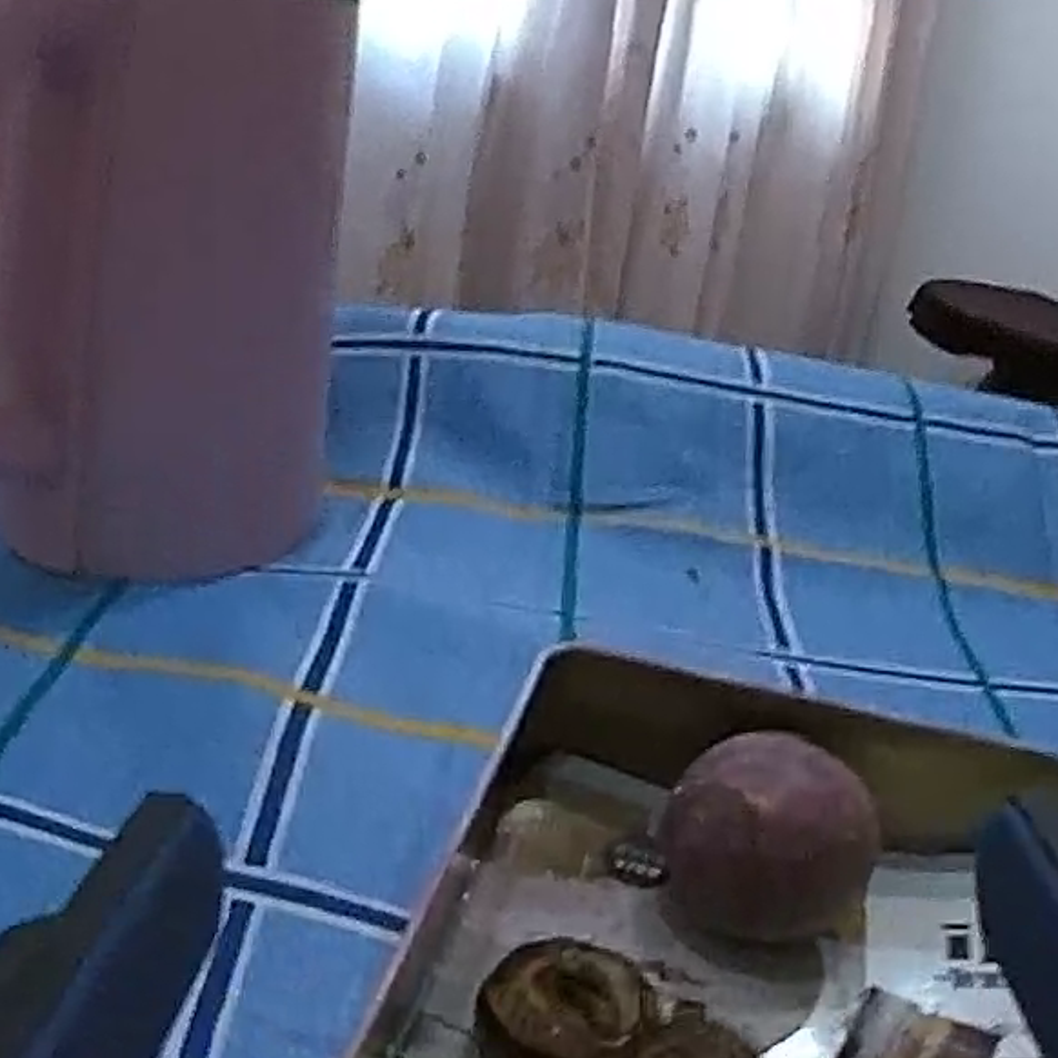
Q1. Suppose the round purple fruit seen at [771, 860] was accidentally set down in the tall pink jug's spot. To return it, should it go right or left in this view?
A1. right

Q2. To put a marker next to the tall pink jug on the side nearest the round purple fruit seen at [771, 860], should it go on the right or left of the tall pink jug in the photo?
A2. right

